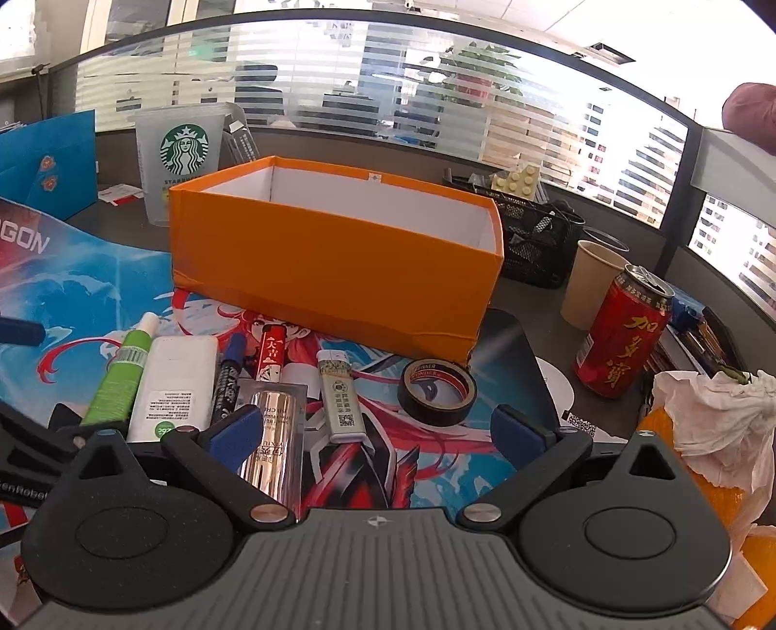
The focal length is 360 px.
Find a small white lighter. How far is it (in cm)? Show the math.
Pixel: (338, 390)
Edges: (323, 399), (356, 393)
Size in pixels = sqrt((356 - 323)**2 + (399 - 393)**2) = 34 px
True size ~ 2.2 cm
Depth = focal length * true size / size in pixels = 360 * 2.2 / 34 = 23.3 cm
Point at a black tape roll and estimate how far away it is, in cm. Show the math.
Pixel: (435, 414)
Edges: (400, 383), (473, 401)
Size in pixels = sqrt((473 - 400)**2 + (401 - 383)**2) = 75 px
True size ~ 5.3 cm
Depth = focal length * true size / size in pixels = 360 * 5.3 / 75 = 25.4 cm
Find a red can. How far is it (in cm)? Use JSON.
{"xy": [634, 313], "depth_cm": 24.2}
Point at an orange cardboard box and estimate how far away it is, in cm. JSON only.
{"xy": [392, 263], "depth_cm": 25.3}
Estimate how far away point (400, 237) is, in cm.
24.2
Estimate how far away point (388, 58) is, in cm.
45.0
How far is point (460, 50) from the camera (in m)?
0.42
